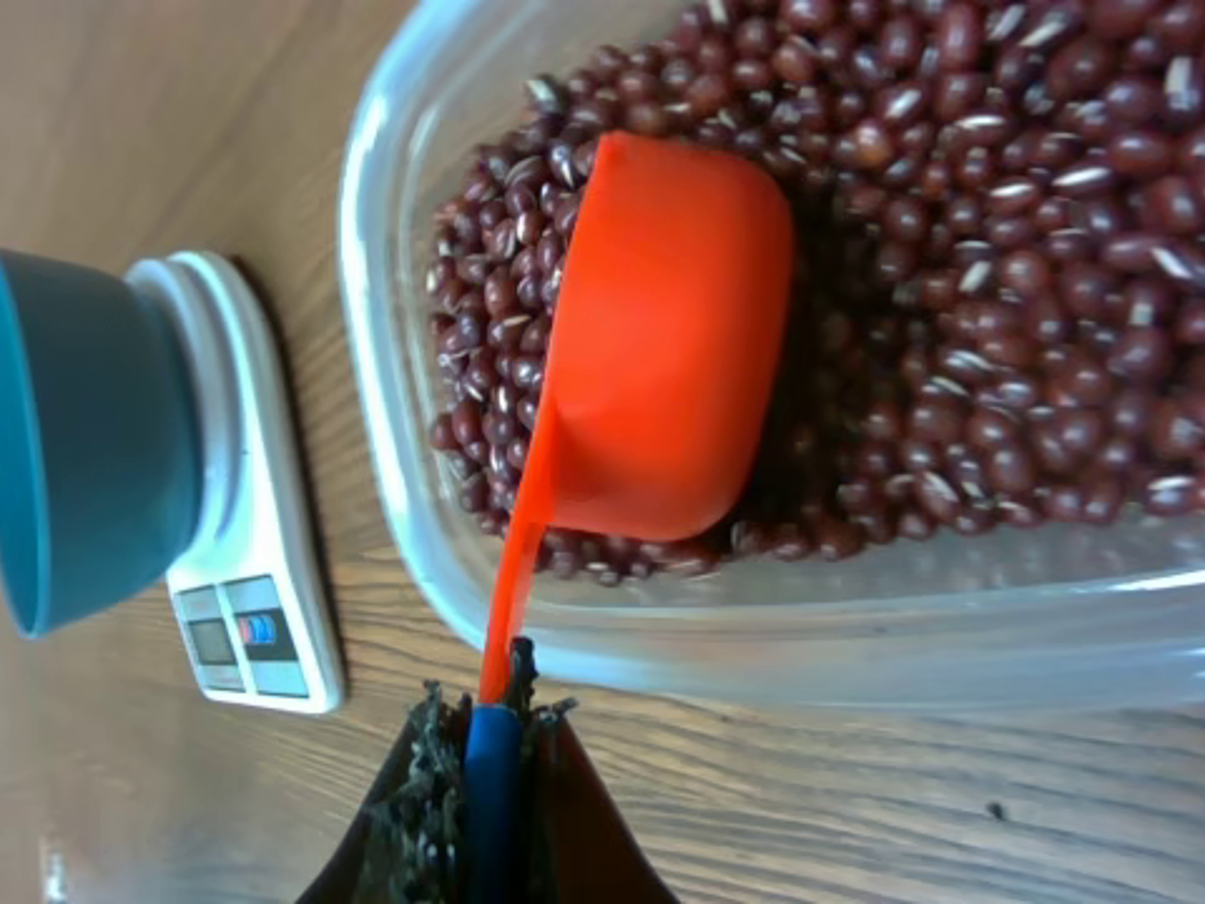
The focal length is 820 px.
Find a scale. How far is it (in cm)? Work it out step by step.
Location: (244, 576)
Opposite edges: (180, 255), (270, 705)
Size in the image = √((270 − 180)² + (705 − 255)²) = 459 px
Physical size ≈ 21.0 cm
Distance = focal length × physical size / size in the image = 820 × 21.0 / 459 = 37.5 cm
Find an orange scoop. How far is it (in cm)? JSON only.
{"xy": [679, 264], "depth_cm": 11.2}
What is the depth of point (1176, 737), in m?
0.128
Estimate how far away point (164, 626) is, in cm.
54.3
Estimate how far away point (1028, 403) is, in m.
0.110
